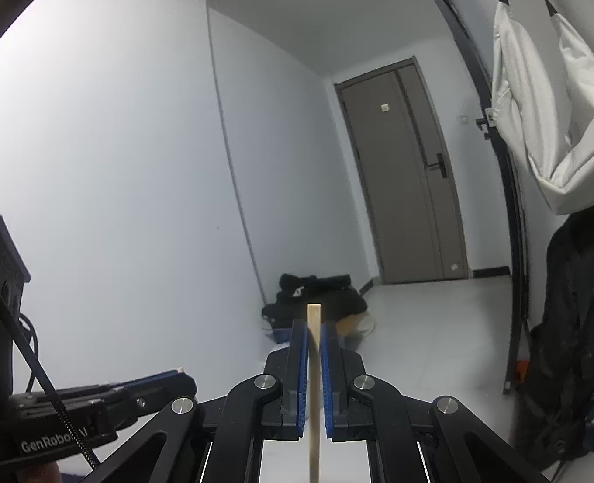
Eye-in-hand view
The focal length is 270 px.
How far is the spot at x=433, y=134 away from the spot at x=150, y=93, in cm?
~204.0 cm.
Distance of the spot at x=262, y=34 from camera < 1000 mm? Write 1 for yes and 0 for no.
0
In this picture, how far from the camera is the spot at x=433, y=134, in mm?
~1919 mm.
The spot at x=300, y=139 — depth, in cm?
~186.9 cm.
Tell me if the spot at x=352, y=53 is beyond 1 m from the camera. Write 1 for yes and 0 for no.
1
